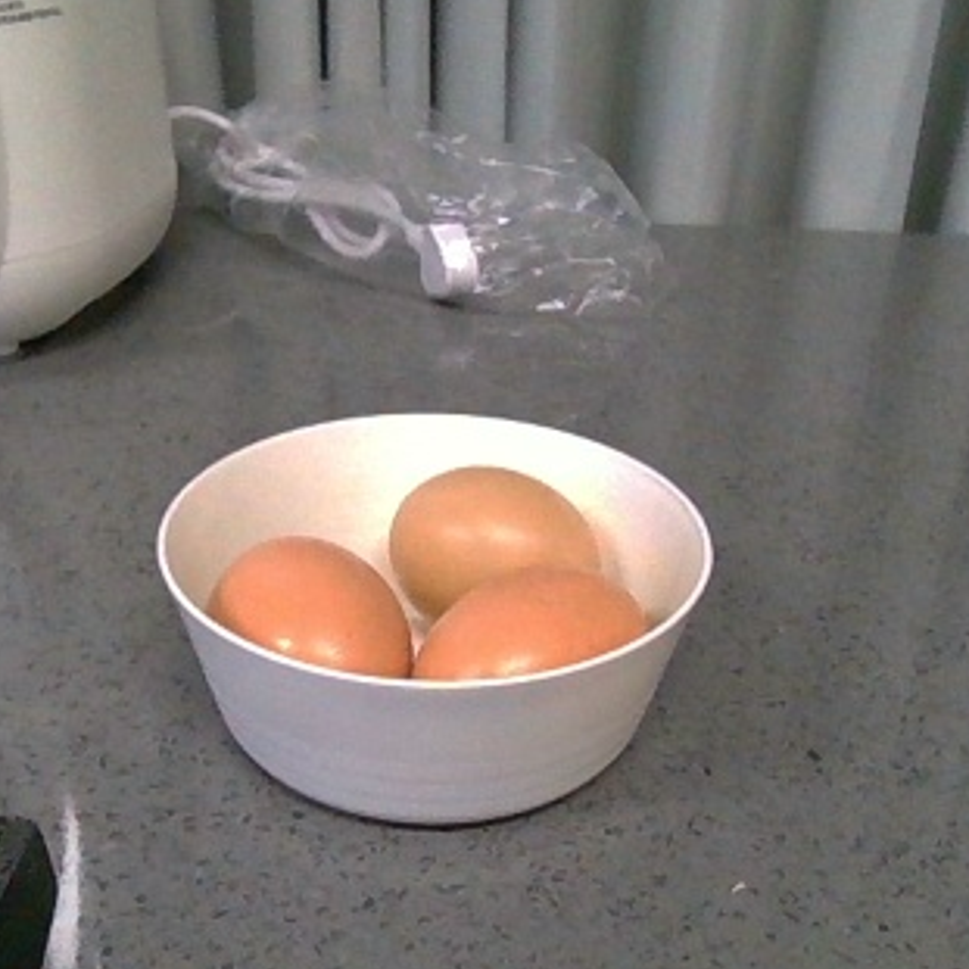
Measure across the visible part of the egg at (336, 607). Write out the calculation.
True span ≈ 4.1 cm
Edges: (226, 571), (409, 632)
Apparent span = √((409 − 226)² + (632 − 571)²) = 193 px
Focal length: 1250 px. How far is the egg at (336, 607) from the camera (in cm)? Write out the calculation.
Depth = focal length × true span / apparent span = 1250 × 4.1 / 193 = 26.6 cm
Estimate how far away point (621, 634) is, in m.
0.25
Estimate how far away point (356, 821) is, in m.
0.26
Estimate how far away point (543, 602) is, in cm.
25.0
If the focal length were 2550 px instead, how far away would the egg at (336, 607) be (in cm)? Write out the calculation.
Depth = focal length × true span / apparent span = 2550 × 4.1 / 193 = 54.2 cm
